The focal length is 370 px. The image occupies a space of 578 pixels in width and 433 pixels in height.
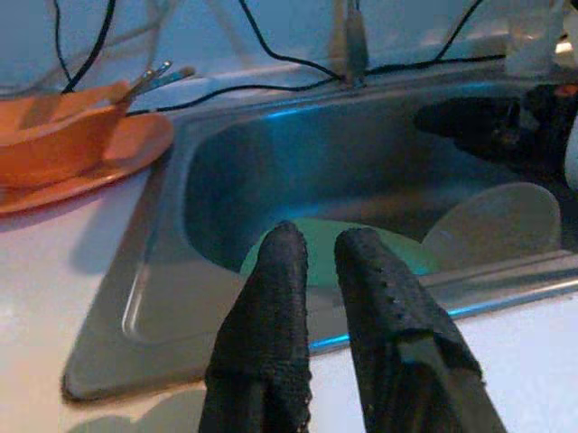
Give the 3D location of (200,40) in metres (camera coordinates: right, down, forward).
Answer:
(-0.130, -0.259, 0.525)

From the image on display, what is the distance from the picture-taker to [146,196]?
0.305 m

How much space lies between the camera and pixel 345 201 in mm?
559

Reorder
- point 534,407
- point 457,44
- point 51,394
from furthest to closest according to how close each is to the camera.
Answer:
point 457,44 → point 51,394 → point 534,407

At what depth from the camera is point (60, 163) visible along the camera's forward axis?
32.6 cm

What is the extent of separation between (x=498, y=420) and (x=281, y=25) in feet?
1.875

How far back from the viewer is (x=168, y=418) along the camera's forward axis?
0.135 m

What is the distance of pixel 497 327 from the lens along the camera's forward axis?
0.499 ft

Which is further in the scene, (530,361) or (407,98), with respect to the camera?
(407,98)

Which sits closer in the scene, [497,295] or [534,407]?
[534,407]

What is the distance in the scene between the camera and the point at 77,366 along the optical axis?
0.507ft

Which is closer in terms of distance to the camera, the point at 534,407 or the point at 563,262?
the point at 534,407

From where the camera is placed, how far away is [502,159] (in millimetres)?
277

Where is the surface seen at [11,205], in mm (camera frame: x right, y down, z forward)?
(-235, -10, 303)

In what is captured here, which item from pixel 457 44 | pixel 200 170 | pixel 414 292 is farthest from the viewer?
pixel 457 44

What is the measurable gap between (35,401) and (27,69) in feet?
1.660

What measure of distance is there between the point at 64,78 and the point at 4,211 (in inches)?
11.48

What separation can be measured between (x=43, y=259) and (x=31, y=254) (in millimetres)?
16

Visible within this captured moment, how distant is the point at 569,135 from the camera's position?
230 millimetres

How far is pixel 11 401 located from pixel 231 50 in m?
0.513

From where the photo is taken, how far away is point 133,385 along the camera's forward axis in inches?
5.77

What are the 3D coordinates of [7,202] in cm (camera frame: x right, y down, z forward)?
(-24.6, -1.3, 31.3)

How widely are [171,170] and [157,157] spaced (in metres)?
0.019
